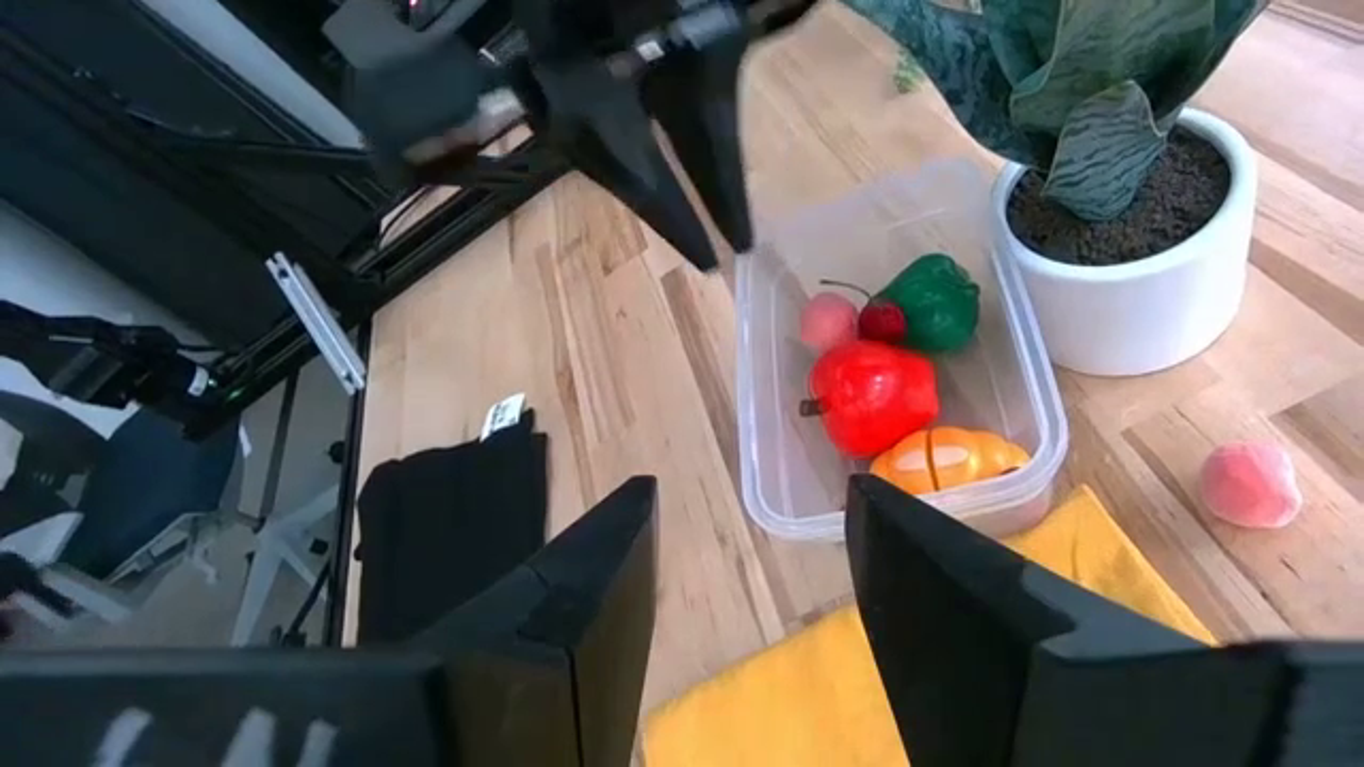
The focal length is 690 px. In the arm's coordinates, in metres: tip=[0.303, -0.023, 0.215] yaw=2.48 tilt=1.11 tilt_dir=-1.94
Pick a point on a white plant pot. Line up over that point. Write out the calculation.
White plant pot: at (1132, 273)
Spot straight below the gripper: (1023, 756)
Offset right in the image ≈ 0.093 m
Offset up in the image ≈ 0.141 m
Image right, in the arm's axes = (cos(yaw), sin(yaw)) = (cos(2.48), sin(2.48)) = (-0.789, 0.614)
Image up, in the arm's axes = (-sin(yaw), cos(yaw)) = (-0.614, -0.789)
Move = offset right × image right + offset up × image up = 0.093 × (-0.789, 0.614) + 0.141 × (-0.614, -0.789) = (-0.160, -0.054) m
New position = tip + move = (0.303, -0.023) + (-0.160, -0.054) = (0.143, -0.077) m
Distance to move = √((-0.160)² + (-0.054)²) = 0.169 m
Lined up before moving (within 0.02 m)? 0.169 ≥ 0.02, so no
